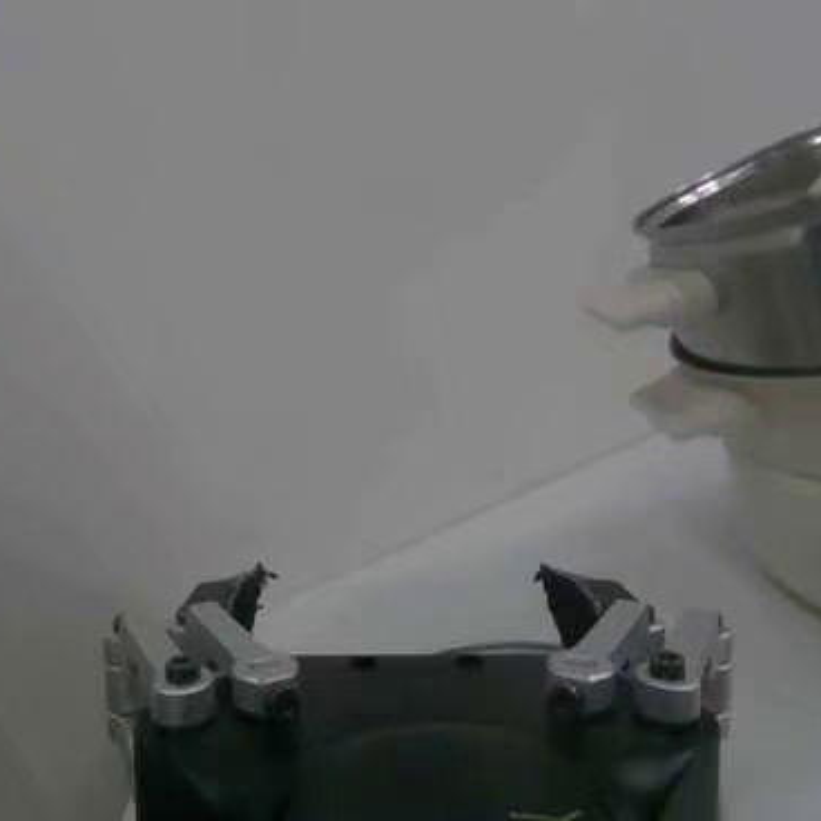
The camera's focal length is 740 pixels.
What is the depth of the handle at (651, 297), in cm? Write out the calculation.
Real span ~ 6.3 cm
Edges: (583, 304), (714, 292)
Span in the image = sqrt((714 - 583)**2 + (304 - 292)**2) = 132 px
Depth = focal length * real span / span in the image = 740 * 6.3 / 132 = 35.3 cm
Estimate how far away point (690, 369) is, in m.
0.364
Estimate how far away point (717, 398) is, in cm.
34.6
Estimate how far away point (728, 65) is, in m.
0.599
